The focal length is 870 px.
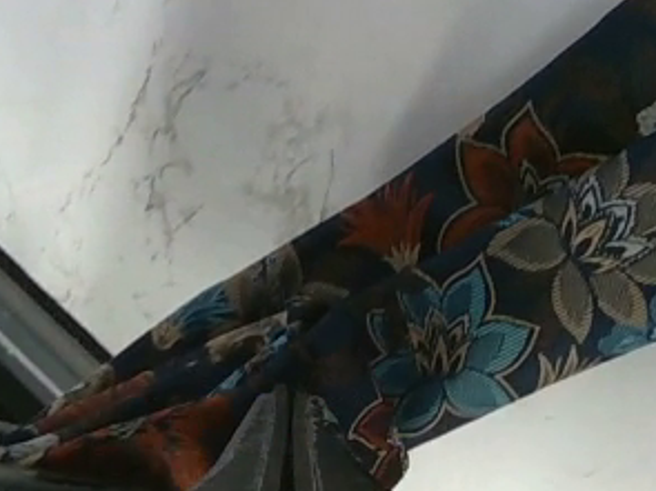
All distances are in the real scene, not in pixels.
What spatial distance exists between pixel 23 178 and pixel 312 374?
13.3 cm

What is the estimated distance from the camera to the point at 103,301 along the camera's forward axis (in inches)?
9.71

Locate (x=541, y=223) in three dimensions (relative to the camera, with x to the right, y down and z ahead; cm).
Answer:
(3.7, -0.4, 15.3)

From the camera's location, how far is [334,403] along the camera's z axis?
6.20 inches

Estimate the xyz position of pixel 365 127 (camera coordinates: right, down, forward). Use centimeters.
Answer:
(0.8, -2.4, 18.2)

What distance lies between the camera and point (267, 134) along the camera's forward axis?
0.644 ft

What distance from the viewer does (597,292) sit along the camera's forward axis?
0.492 ft

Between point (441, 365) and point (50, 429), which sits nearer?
point (50, 429)

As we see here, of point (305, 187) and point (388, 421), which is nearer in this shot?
point (388, 421)

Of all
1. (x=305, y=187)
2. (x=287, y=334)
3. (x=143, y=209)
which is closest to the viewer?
(x=287, y=334)

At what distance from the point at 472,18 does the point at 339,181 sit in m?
0.046

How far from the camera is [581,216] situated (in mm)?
148

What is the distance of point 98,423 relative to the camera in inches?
5.37

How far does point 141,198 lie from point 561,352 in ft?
0.385

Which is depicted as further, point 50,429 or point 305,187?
point 305,187

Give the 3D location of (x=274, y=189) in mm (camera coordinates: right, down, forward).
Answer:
(-12, -13, 200)

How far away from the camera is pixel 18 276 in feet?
0.874

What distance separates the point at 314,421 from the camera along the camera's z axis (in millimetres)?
128

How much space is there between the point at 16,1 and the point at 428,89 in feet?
0.387

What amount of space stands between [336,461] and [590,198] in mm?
67

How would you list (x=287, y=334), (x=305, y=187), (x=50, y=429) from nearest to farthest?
(x=50, y=429)
(x=287, y=334)
(x=305, y=187)

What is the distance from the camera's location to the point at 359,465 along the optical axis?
10.9cm

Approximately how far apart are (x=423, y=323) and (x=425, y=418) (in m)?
0.019
